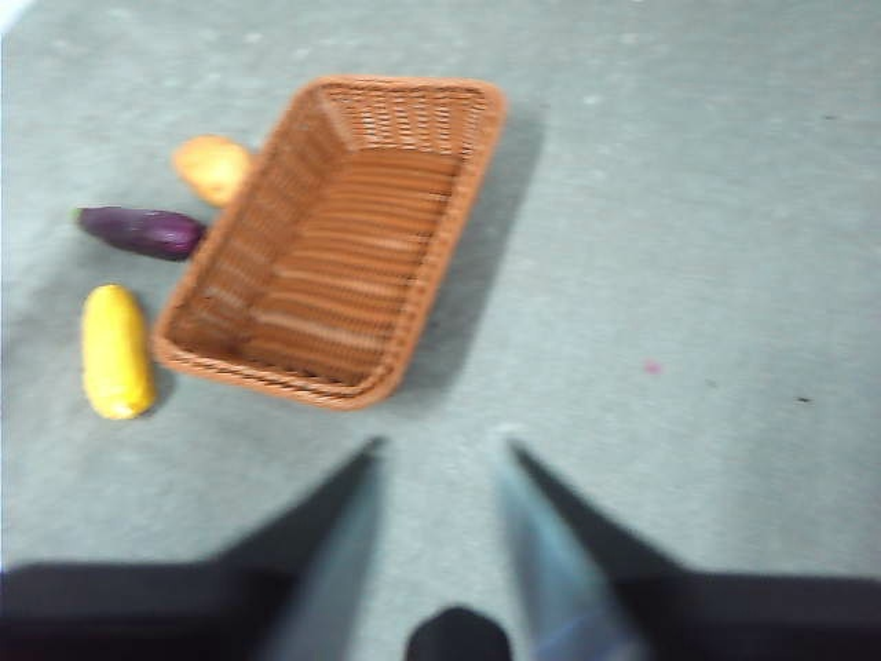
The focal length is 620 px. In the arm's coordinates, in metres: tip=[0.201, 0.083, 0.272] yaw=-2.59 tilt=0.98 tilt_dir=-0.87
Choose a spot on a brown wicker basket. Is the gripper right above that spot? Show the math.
Brown wicker basket: pixel (300, 302)
Going straight down, the gripper lands at: (542, 633)
Gap right in the image ~ -0.173 m
Gap up in the image ~ 0.239 m
Image right, in the arm's axes = (cos(yaw), sin(yaw)) = (cos(-2.59), sin(-2.59)) = (-0.852, -0.524)
Image up, in the arm's axes = (-sin(yaw), cos(yaw)) = (0.524, -0.852)
Move = gap right * image right + gap up * image up = -0.173 * (-0.852, -0.524) + 0.239 * (0.524, -0.852) = (0.273, -0.113) m
Goal = tip + move = (0.201, 0.083) + (0.273, -0.113) = (0.474, -0.030) m
Length of the move = sqrt(0.273**2 + (-0.113)**2) = 0.295 m
Lined up (within 0.02 m)? 0.295 >= 0.02, so no
